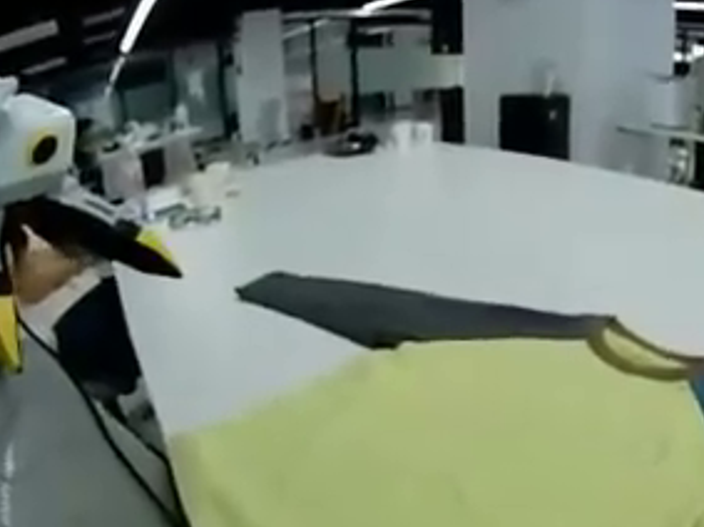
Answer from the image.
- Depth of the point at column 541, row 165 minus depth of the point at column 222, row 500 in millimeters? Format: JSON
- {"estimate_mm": 984}
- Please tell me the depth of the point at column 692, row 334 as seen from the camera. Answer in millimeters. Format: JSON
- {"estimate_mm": 463}
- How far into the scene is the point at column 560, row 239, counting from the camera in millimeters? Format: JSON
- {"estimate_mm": 769}
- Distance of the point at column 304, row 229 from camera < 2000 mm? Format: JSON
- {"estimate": true}
